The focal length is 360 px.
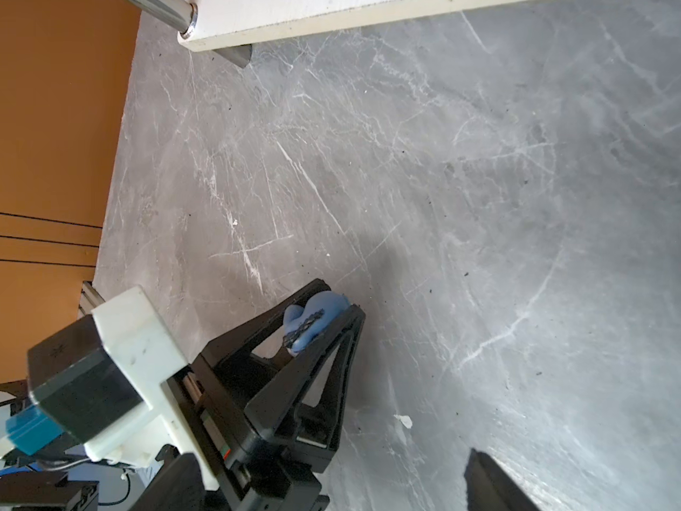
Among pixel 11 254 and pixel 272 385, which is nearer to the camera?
pixel 272 385

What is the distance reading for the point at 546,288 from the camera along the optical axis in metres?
0.20

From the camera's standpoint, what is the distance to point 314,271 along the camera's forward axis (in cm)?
30.5

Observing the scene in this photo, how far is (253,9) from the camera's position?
281 mm

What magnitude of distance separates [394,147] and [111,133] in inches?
24.21

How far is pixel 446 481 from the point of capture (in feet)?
0.72

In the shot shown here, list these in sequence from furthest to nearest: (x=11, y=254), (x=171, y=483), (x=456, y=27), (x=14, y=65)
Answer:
(x=11, y=254)
(x=14, y=65)
(x=456, y=27)
(x=171, y=483)

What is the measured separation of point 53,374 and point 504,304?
0.727 feet

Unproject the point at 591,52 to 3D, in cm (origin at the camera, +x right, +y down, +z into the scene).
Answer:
(13.1, -9.8, 19.5)

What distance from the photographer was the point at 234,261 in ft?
1.24

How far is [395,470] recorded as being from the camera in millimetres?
241

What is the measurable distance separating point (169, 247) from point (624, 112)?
471 mm

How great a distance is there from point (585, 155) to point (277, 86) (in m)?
0.27

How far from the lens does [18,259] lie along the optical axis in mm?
606

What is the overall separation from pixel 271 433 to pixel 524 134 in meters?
0.20

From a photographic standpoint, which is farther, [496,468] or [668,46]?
[668,46]

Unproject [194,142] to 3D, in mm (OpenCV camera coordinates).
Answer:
(-183, -131, 453)

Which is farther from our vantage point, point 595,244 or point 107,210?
point 107,210

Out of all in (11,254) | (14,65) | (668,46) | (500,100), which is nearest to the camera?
(668,46)

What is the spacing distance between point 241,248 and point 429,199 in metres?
0.21

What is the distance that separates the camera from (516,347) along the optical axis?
0.20 meters

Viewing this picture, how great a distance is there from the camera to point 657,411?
0.16 m

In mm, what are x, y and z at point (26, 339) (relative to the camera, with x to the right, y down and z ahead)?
(-572, 143, 641)
